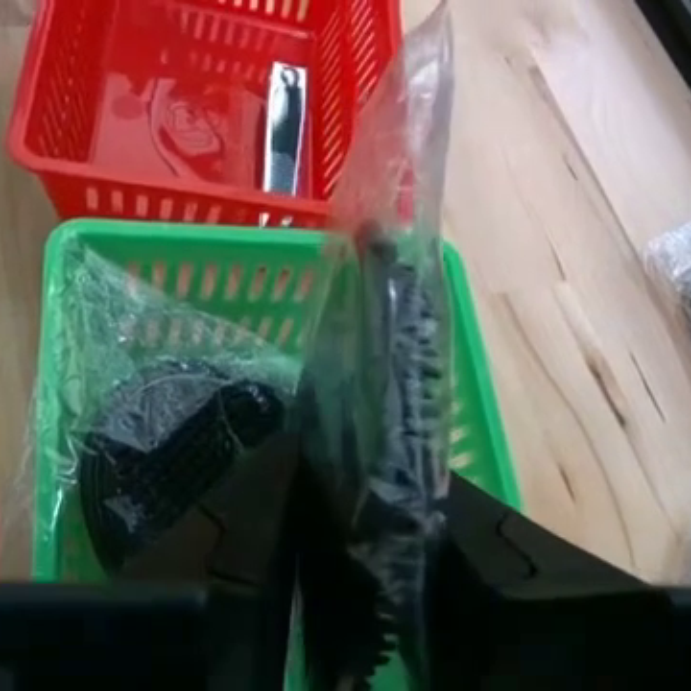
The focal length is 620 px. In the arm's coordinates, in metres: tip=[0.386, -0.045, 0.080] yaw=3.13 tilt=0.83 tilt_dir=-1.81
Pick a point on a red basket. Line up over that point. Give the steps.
Red basket: at (144, 79)
Going straight down, the gripper lands at: (334, 453)
Error right in the picture ≈ -0.044 m
Error up in the picture ≈ 0.175 m
Picture right, in the arm's axes = (cos(yaw), sin(yaw)) = (cos(3.13), sin(3.13)) = (-1.000, 0.012)
Picture up, in the arm's axes = (-sin(yaw), cos(yaw)) = (-0.012, -1.000)
Move = error right × picture right + error up × picture up = -0.044 × (-1.000, 0.012) + 0.175 × (-0.012, -1.000) = (0.042, -0.176) m
Target = tip + move = (0.386, -0.045) + (0.042, -0.176) = (0.428, -0.221) m
Distance to move = √(0.042² + (-0.176)²) = 0.181 m
Lined up already (within 0.02 m)? 0.181 ≥ 0.02, so no
